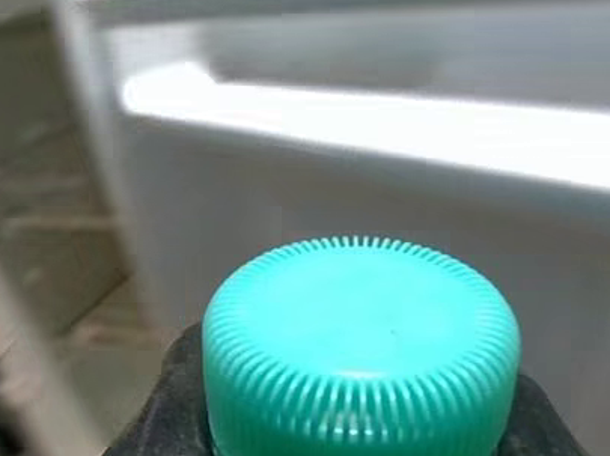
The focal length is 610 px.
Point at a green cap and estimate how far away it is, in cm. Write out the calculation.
Position in the image: (363, 355)
Opposite edges: (205, 386), (514, 386)
Size in pixels = 514 − 205 = 309 px
Actual size ≈ 3.2 cm
Depth = focal length × actual size / size in pixels = 610 × 3.2 / 309 = 6.3 cm
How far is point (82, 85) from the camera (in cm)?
28.7
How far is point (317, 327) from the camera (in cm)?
6.2
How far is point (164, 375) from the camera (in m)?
0.07
